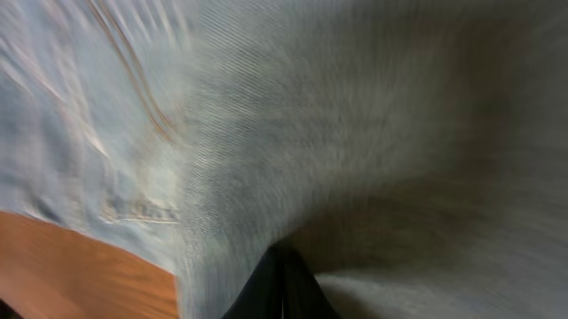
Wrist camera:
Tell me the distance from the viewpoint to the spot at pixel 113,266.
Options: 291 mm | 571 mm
291 mm

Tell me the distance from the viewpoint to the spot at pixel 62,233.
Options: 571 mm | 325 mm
325 mm

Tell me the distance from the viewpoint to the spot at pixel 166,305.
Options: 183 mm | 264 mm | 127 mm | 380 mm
264 mm

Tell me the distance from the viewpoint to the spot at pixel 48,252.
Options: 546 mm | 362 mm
362 mm

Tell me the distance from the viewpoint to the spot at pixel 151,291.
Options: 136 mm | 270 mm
270 mm

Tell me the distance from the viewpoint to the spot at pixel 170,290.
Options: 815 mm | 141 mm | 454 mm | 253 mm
253 mm

